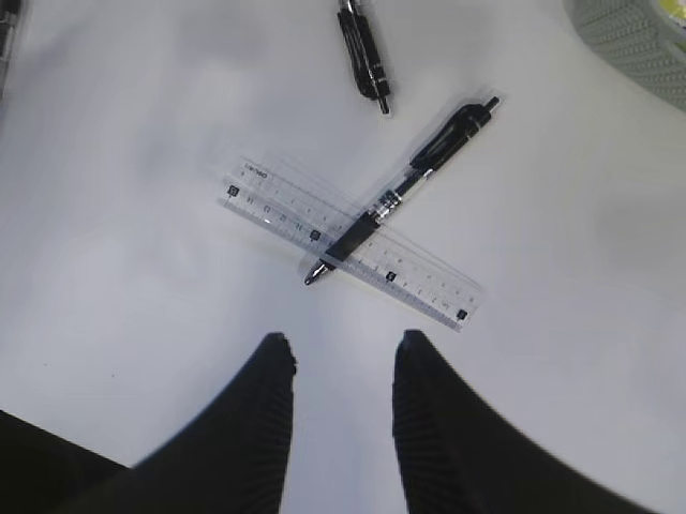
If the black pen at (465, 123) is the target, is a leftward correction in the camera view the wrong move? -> yes
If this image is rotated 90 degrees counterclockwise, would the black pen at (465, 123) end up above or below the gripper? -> above
